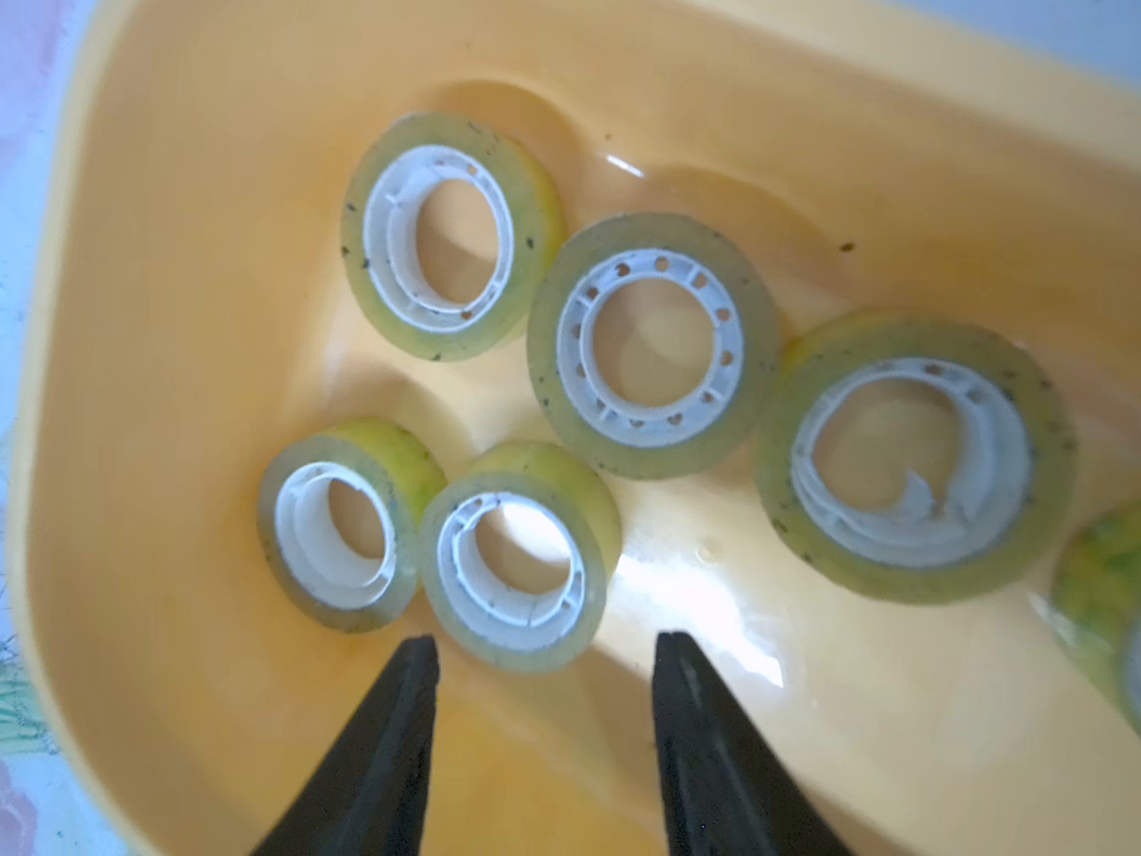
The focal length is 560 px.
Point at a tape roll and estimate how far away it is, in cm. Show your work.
Pixel: (434, 148)
Opposite edges: (394, 344), (494, 132)
Size in pixels = sqrt((494 - 394)**2 + (344 - 132)**2) = 234 px
Actual size ~ 4.7 cm
Distance = focal length * actual size / size in pixels = 560 * 4.7 / 234 = 11.2 cm
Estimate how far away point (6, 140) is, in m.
0.184
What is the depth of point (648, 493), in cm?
12.9
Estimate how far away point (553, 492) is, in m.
0.118
